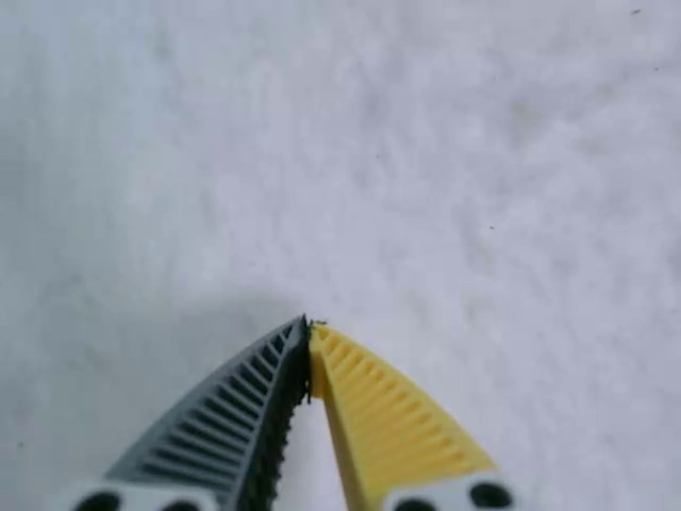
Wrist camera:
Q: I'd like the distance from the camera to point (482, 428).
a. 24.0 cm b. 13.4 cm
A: b
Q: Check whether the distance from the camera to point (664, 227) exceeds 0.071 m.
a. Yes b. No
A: a
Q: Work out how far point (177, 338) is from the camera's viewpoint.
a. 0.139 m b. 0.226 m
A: a
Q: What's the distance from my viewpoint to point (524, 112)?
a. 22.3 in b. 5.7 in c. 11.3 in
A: b
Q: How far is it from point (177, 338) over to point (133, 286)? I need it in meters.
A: 0.020 m
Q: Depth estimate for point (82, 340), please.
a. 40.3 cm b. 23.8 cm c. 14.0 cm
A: c
